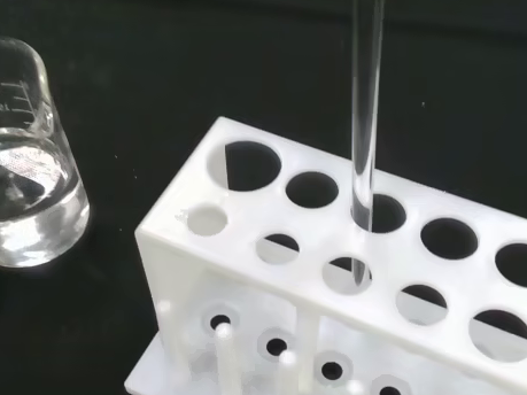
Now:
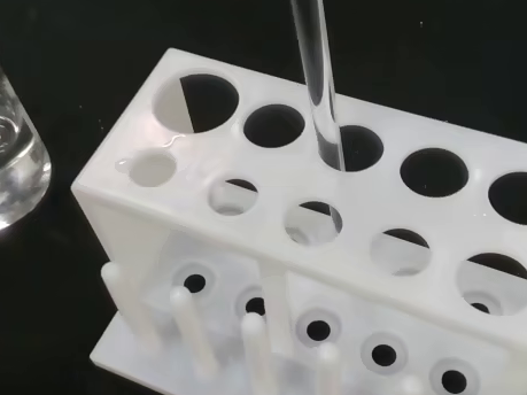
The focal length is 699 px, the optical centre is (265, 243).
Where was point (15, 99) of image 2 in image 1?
[68, 148]
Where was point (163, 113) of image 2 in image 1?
[214, 172]
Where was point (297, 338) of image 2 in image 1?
[314, 376]
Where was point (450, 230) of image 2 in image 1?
[463, 288]
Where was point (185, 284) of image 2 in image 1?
[211, 323]
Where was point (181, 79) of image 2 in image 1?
[227, 145]
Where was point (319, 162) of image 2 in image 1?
[351, 223]
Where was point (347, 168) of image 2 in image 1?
[373, 230]
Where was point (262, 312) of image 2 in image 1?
[281, 352]
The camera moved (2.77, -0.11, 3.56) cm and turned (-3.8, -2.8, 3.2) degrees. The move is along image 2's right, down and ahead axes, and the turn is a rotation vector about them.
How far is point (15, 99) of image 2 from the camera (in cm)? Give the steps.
Same point in image 1: (68, 148)
Lens distortion: small
Without the rotation = (68, 148) rotated by (3.8, 2.8, -3.2) degrees = (96, 112)
Parallax in x = 96 - 15 = 81 px
Pixels from centre = 96 - 265 = -169 px
Depth = (focal length · move right - pixels from centre · move ahead) / parallax = (699 · 2.77 - (-169) · 3.56) / 81 = (1936.23 - (-601.64)) / 81 = 2537.87 / 81 = 31.3 cm
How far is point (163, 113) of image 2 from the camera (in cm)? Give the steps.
Same point in image 1: (214, 172)
Lens distortion: small
Without the rotation = (214, 172) rotated by (3.8, 2.8, -3.2) degrees = (243, 127)
Parallax in x = 243 - 163 = 80 px
Pixels from centre = 243 - 265 = -22 px
Depth = (focal length · move right - pixels from centre · move ahead) / parallax = (699 · 2.77 - (-22) · 3.56) / 80 = (1936.23 - (-78.32)) / 80 = 2014.55 / 80 = 25.2 cm
